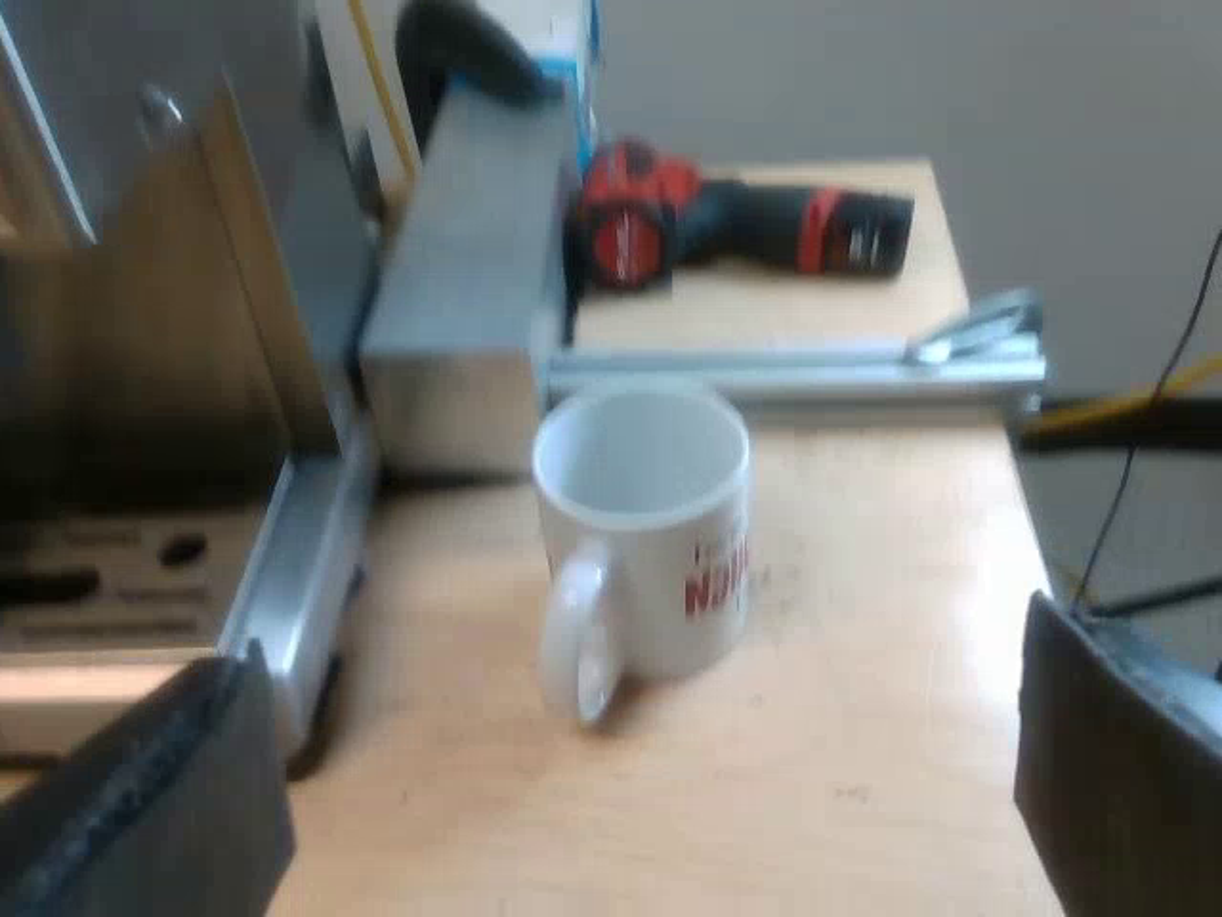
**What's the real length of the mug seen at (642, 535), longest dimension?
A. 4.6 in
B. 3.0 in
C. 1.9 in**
A.

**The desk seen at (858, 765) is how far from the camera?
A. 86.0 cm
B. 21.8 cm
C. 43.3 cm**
C.

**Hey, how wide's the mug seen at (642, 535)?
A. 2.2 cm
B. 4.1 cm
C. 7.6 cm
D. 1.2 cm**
C.

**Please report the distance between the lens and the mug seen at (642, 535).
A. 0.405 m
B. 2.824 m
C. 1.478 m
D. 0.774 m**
A.

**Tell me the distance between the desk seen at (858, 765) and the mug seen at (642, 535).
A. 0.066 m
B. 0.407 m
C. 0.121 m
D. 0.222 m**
C.

